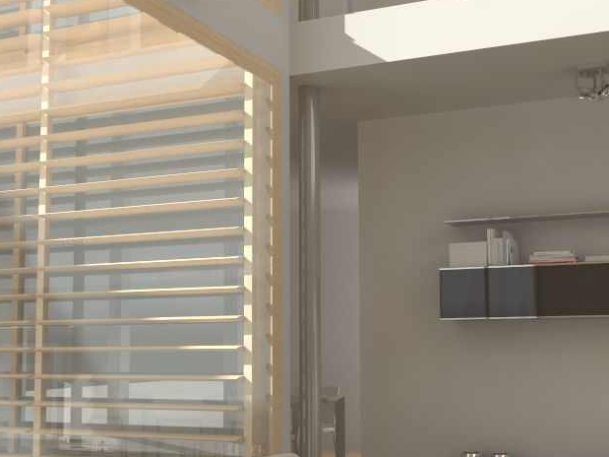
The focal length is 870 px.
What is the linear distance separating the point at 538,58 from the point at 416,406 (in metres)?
2.28

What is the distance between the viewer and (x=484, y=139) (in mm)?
5495

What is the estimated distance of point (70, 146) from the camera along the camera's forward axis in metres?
3.26

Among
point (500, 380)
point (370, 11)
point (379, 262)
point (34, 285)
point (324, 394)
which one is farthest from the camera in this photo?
point (324, 394)

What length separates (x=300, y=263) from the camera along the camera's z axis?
4965 millimetres

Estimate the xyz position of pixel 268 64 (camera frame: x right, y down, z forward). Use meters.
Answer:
(-0.19, -0.87, 4.68)

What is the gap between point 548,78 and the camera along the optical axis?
193 inches

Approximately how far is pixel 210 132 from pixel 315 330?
1369 mm

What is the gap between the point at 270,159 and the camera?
4.64 m

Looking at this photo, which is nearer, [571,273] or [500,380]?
[571,273]

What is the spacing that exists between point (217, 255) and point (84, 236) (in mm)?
927

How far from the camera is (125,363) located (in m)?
3.45

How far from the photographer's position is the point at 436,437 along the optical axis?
541 centimetres

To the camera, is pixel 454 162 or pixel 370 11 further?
pixel 454 162

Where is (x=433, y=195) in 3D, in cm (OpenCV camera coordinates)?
(83, -21, 560)

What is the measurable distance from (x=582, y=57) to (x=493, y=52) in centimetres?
49

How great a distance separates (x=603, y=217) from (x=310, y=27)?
2045 mm

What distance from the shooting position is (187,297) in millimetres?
3866

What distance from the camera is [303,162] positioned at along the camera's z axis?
5.02 metres

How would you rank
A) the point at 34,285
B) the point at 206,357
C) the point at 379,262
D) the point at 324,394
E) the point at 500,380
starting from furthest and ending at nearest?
the point at 324,394 > the point at 379,262 > the point at 500,380 > the point at 206,357 > the point at 34,285

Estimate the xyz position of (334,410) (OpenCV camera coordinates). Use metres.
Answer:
(0.27, 1.68, 8.02)

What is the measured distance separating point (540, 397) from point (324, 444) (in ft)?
16.6

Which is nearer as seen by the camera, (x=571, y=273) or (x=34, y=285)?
(x=34, y=285)
